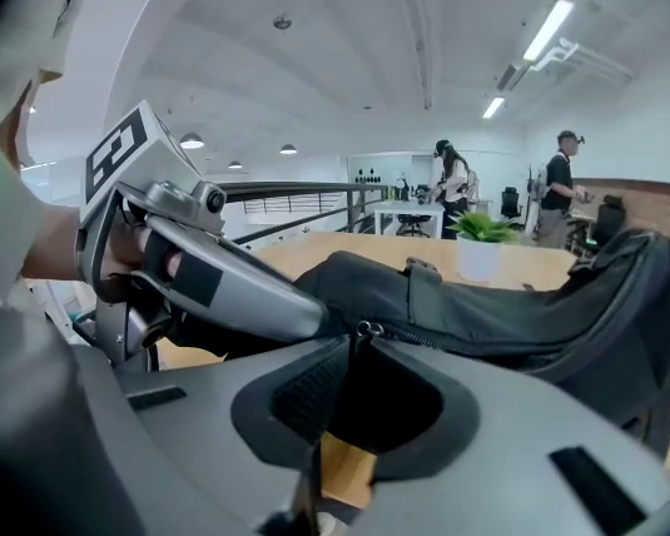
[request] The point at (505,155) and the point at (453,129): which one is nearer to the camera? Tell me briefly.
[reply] The point at (505,155) is nearer the lens.
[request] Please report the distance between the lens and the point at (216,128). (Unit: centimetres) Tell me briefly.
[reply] About 421cm.
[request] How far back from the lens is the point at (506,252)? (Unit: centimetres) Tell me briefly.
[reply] Somewhere near 49cm.
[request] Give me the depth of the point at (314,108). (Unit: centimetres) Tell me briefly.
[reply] Around 413cm.
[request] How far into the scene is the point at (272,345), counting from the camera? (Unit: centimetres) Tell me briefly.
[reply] Estimated at 10cm.
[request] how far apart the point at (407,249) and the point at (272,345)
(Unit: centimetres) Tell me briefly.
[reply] Around 59cm.
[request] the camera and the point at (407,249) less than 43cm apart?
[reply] no
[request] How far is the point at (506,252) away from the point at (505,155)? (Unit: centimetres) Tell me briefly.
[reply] ~543cm
